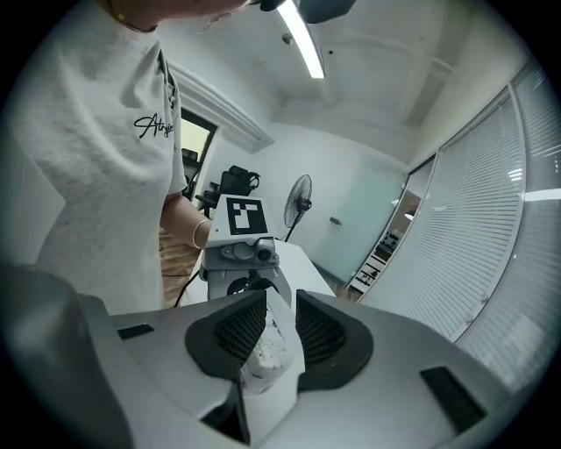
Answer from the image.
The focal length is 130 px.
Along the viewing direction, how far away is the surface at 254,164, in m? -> About 2.923 m.
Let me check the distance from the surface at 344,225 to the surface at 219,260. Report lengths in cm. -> Straight line: 227.3 cm.
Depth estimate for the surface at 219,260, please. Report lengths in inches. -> That's 5.7 in.
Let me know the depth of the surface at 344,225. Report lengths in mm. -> 2114 mm or so.
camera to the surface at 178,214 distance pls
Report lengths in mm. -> That's 294 mm.
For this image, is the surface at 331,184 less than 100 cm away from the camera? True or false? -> false
